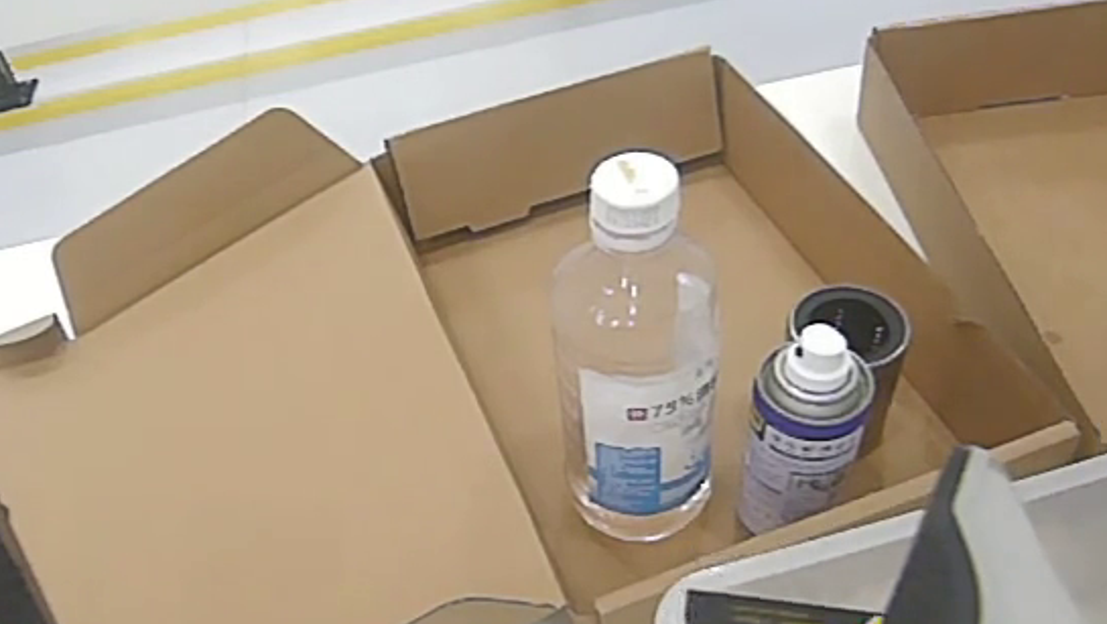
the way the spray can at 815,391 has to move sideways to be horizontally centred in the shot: left.
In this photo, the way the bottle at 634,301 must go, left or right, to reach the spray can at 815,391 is right.
